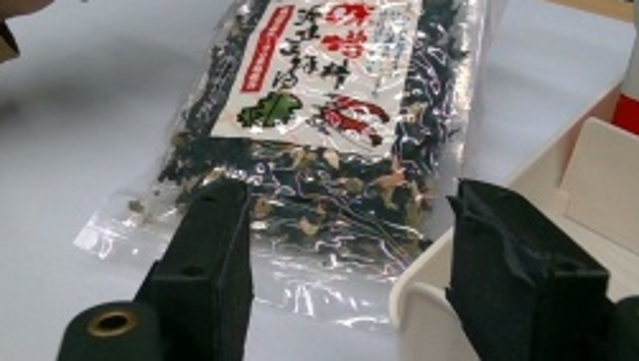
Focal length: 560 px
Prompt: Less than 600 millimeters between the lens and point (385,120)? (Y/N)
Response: Y.

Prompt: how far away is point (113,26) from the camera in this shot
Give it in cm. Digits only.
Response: 48.4

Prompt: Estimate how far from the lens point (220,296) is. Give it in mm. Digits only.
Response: 73

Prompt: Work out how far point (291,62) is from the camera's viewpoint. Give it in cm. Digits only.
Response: 34.9

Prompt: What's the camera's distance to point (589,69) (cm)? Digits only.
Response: 38.5

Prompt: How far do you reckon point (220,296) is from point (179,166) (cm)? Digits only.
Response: 24.6

